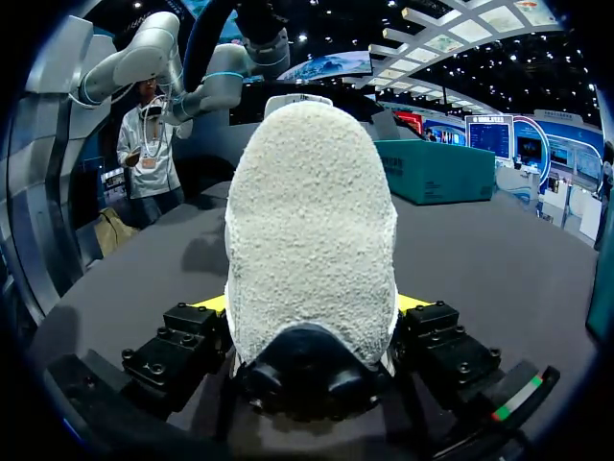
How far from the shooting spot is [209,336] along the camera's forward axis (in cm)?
6.4

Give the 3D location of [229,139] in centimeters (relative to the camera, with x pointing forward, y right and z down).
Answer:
(227.1, -102.3, -102.2)

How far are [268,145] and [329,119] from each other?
24 millimetres

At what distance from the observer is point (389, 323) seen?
6.4 cm

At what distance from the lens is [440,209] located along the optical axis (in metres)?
0.364

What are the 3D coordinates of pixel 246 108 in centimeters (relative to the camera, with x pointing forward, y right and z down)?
(224.3, -84.0, -145.8)

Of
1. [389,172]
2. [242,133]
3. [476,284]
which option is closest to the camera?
[476,284]

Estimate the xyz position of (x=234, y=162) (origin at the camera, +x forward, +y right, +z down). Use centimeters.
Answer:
(237.1, -96.7, -73.6)

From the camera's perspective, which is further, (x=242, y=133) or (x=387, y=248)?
(x=242, y=133)

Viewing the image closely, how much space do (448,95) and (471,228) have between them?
7.859 metres

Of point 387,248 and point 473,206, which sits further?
point 473,206

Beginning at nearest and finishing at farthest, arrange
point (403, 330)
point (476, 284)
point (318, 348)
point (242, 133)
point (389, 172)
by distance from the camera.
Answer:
1. point (318, 348)
2. point (403, 330)
3. point (476, 284)
4. point (389, 172)
5. point (242, 133)

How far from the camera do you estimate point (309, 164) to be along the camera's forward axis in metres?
0.066

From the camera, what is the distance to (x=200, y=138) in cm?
218.9

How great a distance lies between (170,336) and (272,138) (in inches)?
3.32

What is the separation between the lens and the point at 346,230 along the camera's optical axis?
65mm

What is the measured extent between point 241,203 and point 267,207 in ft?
0.033

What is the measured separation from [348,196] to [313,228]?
16mm

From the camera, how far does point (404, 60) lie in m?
4.024

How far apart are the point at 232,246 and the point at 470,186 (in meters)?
0.550

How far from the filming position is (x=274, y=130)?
6.6 centimetres

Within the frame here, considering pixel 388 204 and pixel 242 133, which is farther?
pixel 242 133

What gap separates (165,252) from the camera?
0.800 feet
